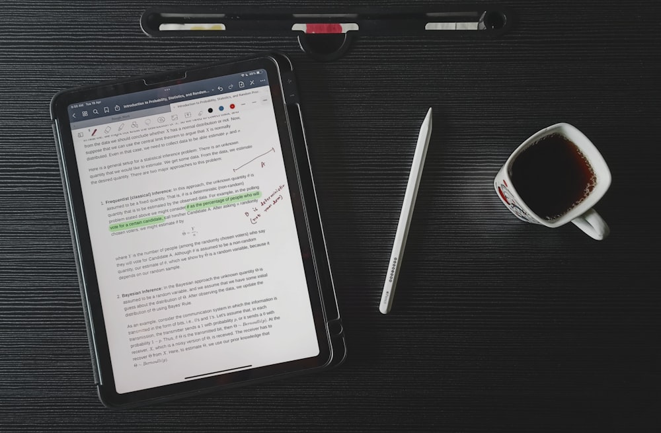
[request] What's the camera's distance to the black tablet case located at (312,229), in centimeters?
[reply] 48.5 centimeters.
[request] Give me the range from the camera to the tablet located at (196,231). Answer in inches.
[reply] 18.9 inches.
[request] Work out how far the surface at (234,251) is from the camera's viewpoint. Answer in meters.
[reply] 0.480 meters.
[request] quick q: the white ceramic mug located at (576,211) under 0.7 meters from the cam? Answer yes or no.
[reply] Yes.
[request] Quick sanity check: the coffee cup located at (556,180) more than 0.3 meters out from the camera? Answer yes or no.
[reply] Yes.
